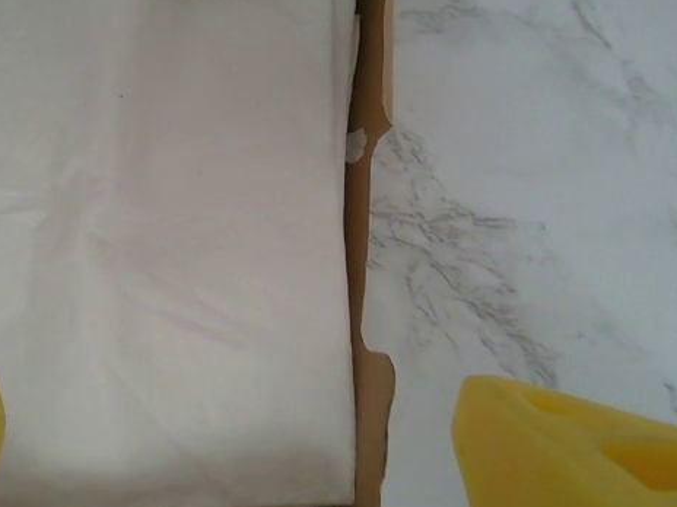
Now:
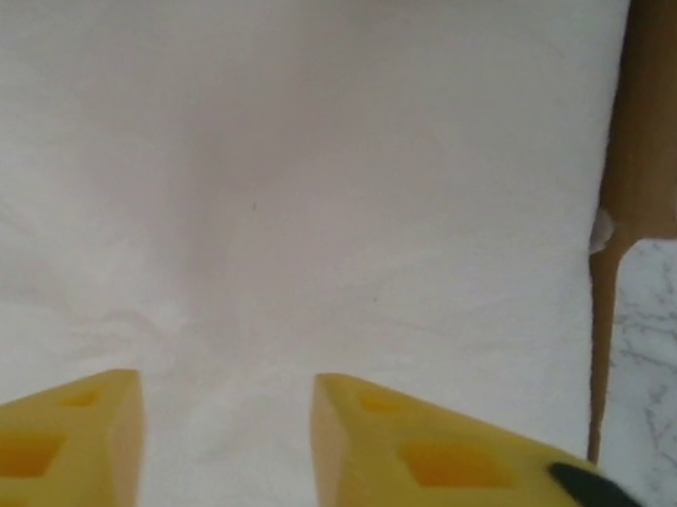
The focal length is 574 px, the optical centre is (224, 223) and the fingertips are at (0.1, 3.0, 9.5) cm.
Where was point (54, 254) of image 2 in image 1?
out of view
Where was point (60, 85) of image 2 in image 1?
[3, 32]
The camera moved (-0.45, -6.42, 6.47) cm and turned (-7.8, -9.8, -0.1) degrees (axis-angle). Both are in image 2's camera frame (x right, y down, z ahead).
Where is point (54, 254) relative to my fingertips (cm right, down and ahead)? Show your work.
Match in image 1: out of view, so can't triangulate
Depth: about 13.6 cm
Right of the camera = (x - centre x) * depth / focal length = (54 - 224) * 13.6 / 574 = -4.0 cm
Down from the camera = (y - centre y) * depth / focal length = (254 - 223) * 13.6 / 574 = 0.7 cm
Offset = (right, down, depth) - fingertips = (-4.0, 0.7, 13.6) - (0.1, 3.0, 9.5) = (-4.1, -2.3, 4.1) cm
Between the fingers? no
